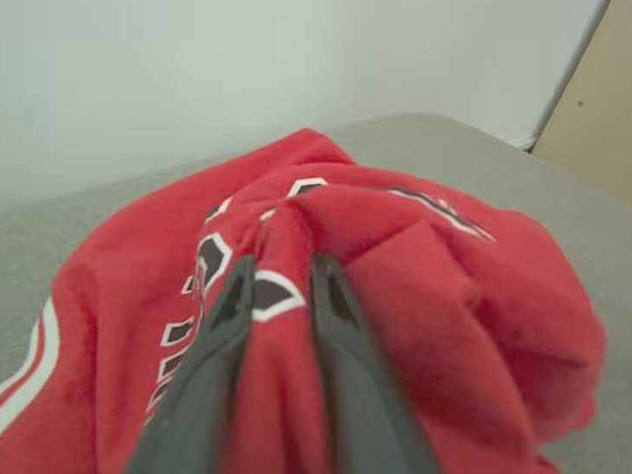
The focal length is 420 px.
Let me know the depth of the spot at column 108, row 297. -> 159 millimeters
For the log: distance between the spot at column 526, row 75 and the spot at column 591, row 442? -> 1004 millimeters
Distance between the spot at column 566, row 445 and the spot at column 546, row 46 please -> 1045 millimeters
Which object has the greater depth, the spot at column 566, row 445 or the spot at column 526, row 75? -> the spot at column 526, row 75
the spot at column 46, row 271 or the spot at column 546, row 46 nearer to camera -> the spot at column 46, row 271
